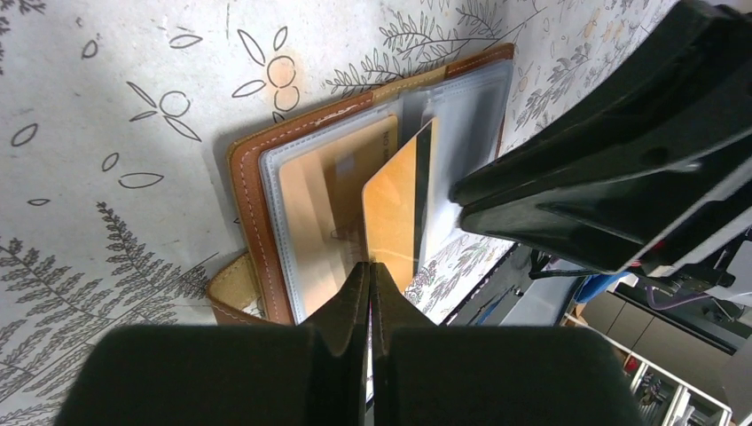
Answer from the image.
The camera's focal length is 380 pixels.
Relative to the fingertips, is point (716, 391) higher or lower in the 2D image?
Lower
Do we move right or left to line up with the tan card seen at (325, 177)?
left
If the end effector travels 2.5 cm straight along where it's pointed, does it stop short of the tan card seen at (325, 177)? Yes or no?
No
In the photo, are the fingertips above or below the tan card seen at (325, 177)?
Below
